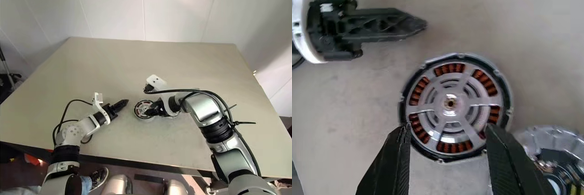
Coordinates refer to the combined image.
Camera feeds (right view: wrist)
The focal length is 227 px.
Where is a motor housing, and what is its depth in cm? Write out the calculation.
Location: (452, 67)
Opposite edges: (415, 148), (492, 65)
Apparent size = sqrt((492 - 415)^2 + (148 - 65)^2) = 113 px
Actual size ≈ 9.0 cm
Distance = focal length * actual size / apparent size = 227 * 9.0 / 113 = 18.1 cm
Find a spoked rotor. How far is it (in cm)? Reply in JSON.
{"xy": [453, 106], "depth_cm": 18.0}
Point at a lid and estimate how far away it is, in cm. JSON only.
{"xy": [561, 171], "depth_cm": 14.9}
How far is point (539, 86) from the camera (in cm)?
18.7
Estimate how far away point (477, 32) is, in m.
0.22
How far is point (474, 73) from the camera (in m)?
0.18
